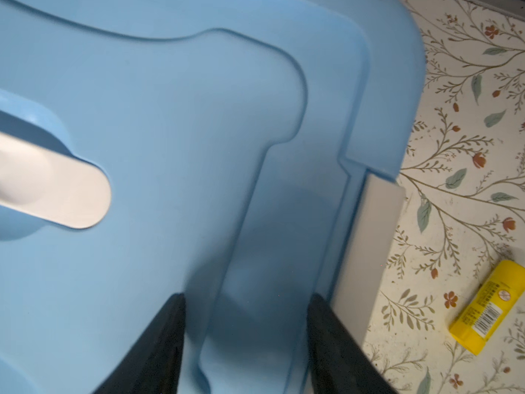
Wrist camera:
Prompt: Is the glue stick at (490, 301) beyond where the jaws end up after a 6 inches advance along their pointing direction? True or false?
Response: false

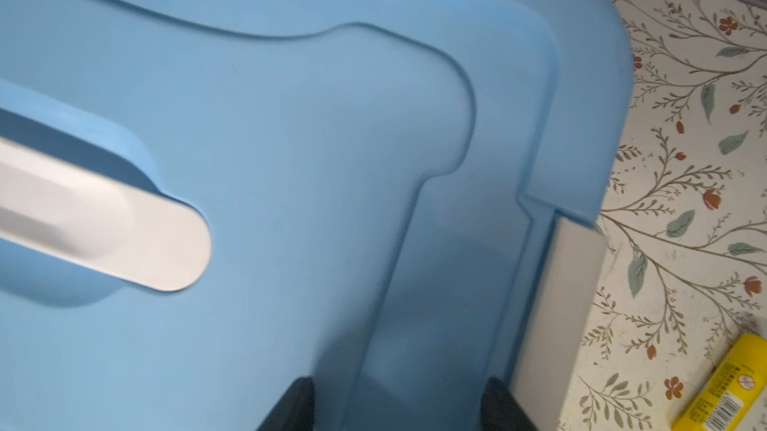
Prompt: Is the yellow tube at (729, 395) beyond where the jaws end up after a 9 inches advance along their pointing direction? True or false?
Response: false

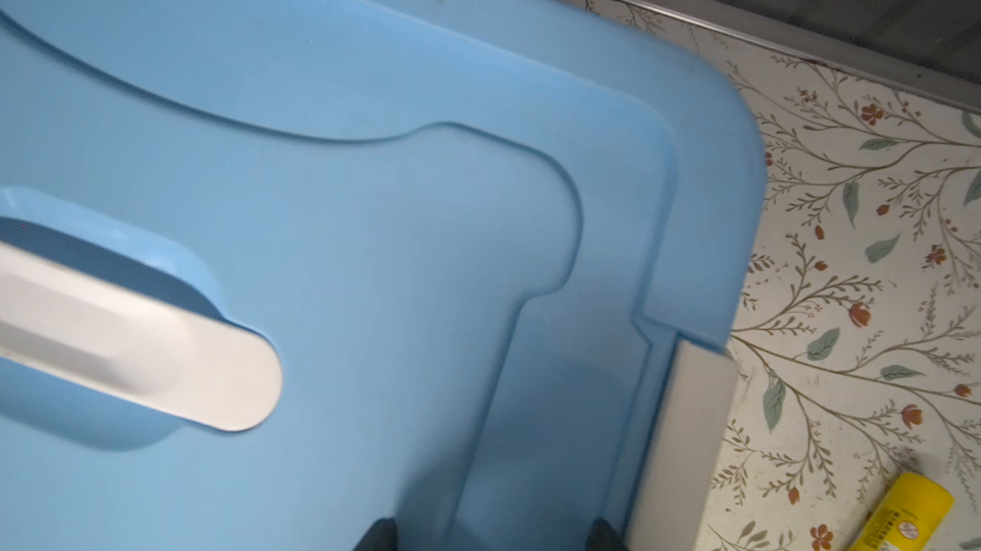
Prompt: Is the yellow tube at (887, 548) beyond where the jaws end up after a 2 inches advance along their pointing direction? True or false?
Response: true

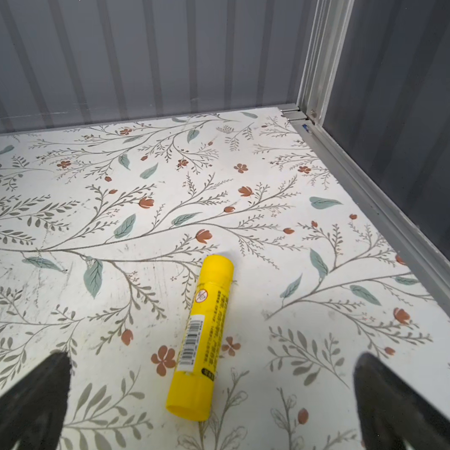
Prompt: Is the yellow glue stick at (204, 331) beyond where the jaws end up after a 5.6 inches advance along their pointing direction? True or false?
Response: false

